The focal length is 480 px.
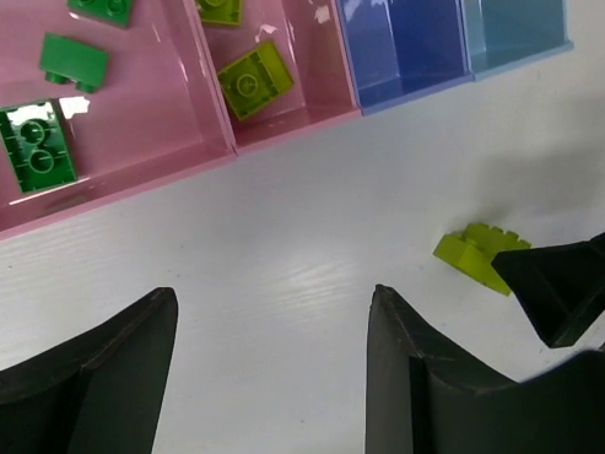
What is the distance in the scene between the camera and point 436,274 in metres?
0.410

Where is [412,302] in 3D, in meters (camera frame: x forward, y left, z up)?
(0.409, -0.092, -0.063)

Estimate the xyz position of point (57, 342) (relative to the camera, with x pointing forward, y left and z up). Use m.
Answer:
(0.311, 0.166, -0.078)

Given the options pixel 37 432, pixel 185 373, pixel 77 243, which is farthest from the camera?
pixel 185 373

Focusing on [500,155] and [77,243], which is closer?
[77,243]

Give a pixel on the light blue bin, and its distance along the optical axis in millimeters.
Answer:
(509, 16), 343 millimeters

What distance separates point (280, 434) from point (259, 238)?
17.2 cm

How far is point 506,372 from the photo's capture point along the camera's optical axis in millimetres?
469

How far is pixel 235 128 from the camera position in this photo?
311 millimetres

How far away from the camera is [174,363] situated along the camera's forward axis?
0.346 meters

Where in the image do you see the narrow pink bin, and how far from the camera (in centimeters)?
(296, 22), 30.3 centimeters

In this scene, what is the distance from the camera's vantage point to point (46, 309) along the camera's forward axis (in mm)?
304

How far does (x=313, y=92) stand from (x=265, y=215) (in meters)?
0.090

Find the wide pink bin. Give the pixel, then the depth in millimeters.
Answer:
[158,71], 294 millimeters

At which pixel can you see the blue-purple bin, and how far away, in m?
(406, 22), 0.325 m

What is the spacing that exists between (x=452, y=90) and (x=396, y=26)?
0.070 m

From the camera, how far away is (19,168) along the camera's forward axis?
0.261 metres

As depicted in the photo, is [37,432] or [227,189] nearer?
[37,432]

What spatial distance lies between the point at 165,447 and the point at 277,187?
0.218 m

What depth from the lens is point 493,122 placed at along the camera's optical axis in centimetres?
39.4

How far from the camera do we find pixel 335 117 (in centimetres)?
26.6
